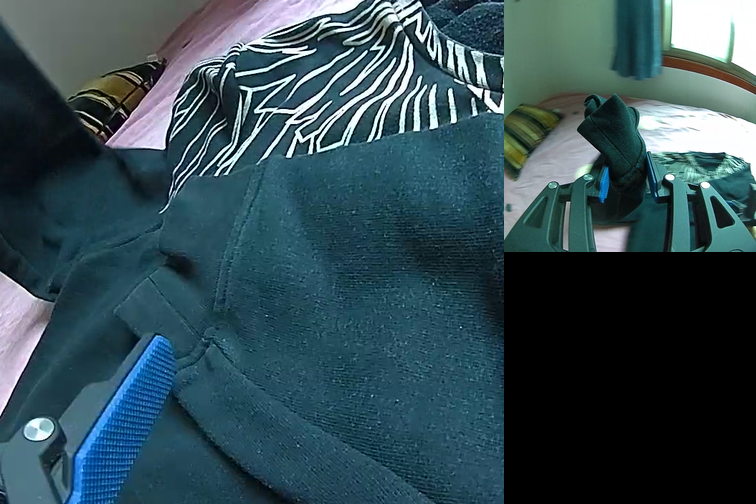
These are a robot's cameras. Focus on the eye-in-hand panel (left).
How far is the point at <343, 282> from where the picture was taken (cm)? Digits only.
13.7
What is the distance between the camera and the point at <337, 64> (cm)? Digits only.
24.5
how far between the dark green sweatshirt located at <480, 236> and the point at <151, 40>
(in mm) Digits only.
1240
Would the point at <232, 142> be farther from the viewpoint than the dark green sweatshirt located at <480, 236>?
yes
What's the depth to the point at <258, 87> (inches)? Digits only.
11.0
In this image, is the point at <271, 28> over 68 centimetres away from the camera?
no
